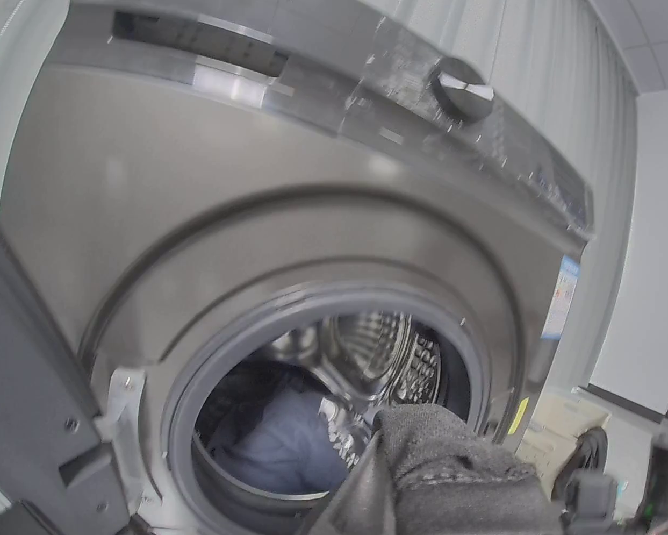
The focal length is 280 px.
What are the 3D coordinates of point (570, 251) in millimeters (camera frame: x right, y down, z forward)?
(313, -26, 285)

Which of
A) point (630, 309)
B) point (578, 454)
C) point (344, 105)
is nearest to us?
point (344, 105)

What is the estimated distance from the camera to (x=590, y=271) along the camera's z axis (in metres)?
1.28

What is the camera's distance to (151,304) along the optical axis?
6.74 inches

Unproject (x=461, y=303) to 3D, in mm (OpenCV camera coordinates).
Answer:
(123, 35, 248)

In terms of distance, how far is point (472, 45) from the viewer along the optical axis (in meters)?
0.81

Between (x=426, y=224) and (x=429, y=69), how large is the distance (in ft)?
0.43

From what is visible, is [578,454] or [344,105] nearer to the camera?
[344,105]

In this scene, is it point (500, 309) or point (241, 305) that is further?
point (500, 309)

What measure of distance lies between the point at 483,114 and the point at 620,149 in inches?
92.93

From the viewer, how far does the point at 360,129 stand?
0.593 ft

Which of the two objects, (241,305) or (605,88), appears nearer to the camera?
(241,305)

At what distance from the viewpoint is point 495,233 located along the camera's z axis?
23.4 centimetres

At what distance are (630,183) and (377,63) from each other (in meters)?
2.66

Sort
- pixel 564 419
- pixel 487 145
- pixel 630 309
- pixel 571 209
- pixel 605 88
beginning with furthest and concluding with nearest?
pixel 630 309 → pixel 605 88 → pixel 564 419 → pixel 571 209 → pixel 487 145

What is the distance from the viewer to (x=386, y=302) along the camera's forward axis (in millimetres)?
212

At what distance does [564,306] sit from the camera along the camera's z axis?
297 mm

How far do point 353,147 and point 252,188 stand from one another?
0.07 meters

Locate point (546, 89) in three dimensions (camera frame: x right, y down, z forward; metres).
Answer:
(0.961, -0.893, 0.941)

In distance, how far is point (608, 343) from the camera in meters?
1.47

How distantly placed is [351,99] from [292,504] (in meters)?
0.44

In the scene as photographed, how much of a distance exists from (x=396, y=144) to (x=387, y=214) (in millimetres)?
53

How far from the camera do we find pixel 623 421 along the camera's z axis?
103.2 cm
